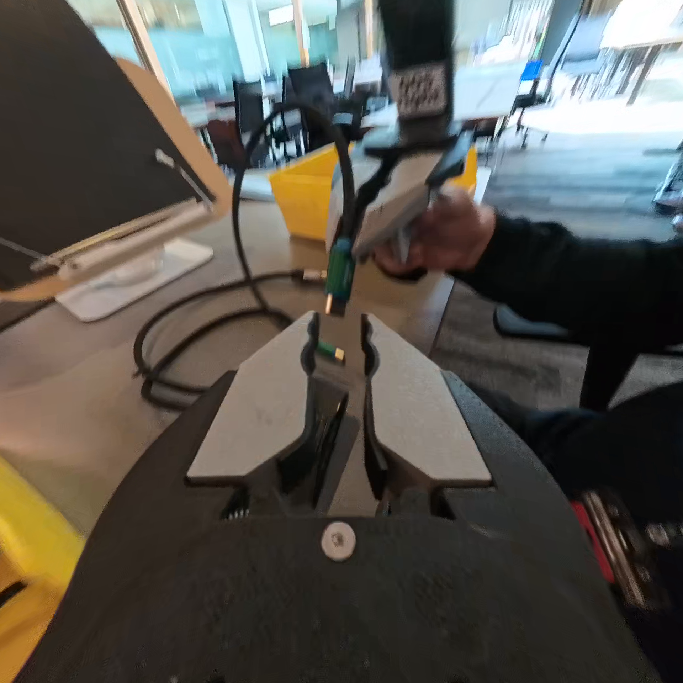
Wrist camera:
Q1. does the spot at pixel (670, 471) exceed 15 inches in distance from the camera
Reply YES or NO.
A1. NO

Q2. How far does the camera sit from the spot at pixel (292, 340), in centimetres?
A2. 11.0 centimetres

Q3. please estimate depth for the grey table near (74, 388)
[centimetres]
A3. 31.7 centimetres

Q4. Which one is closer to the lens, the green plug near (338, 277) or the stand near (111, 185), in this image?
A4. the green plug

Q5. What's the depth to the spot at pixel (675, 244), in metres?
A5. 0.292 metres

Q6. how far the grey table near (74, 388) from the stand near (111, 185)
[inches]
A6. 10.2 inches

